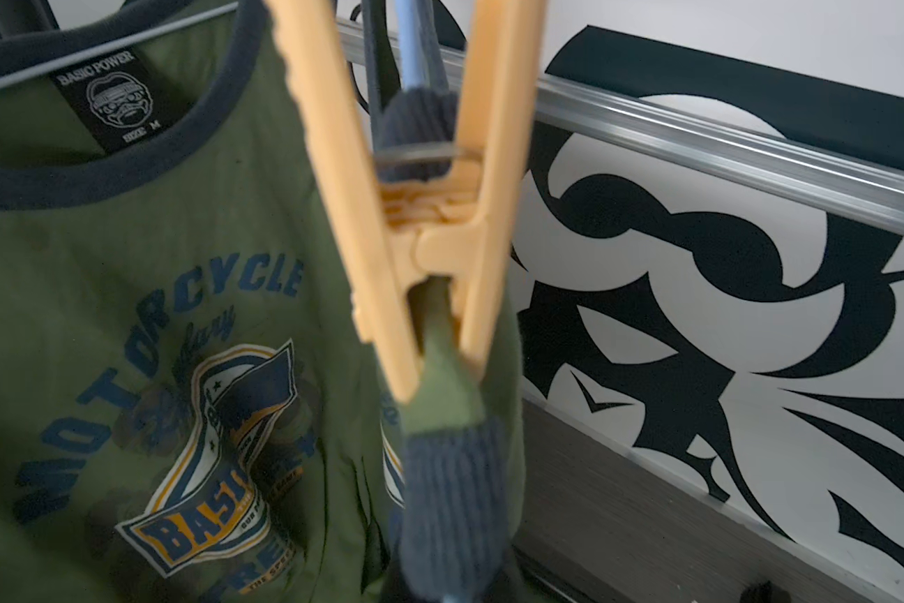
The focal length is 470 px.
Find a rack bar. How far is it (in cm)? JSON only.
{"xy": [794, 173], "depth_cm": 34.4}
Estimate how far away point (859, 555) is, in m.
0.522
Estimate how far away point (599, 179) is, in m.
0.460
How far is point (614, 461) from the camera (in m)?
0.592
